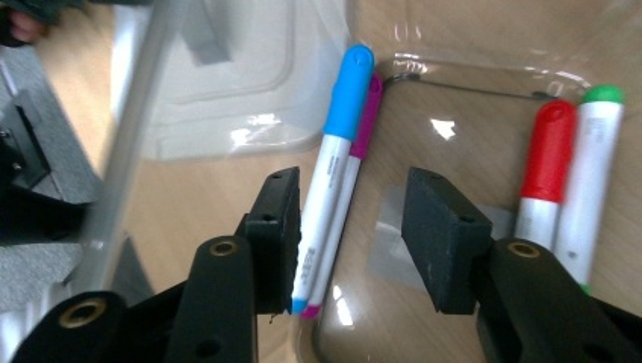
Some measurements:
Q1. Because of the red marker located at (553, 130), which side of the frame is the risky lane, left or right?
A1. Right

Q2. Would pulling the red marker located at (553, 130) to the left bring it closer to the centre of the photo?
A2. Yes

